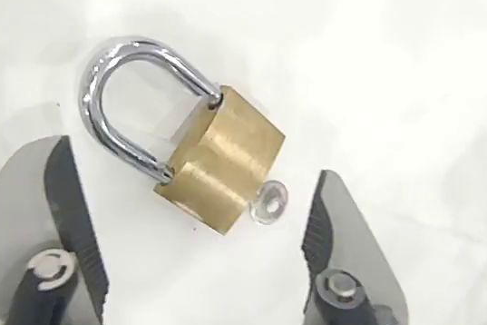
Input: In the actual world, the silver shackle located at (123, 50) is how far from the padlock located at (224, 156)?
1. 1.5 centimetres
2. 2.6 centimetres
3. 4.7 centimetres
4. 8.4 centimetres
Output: 3.
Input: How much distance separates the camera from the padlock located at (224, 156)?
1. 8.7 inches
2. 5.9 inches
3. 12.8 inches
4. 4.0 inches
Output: 2.
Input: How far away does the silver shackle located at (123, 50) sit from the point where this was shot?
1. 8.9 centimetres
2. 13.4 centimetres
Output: 2.
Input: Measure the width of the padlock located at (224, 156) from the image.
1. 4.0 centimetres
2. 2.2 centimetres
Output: 1.
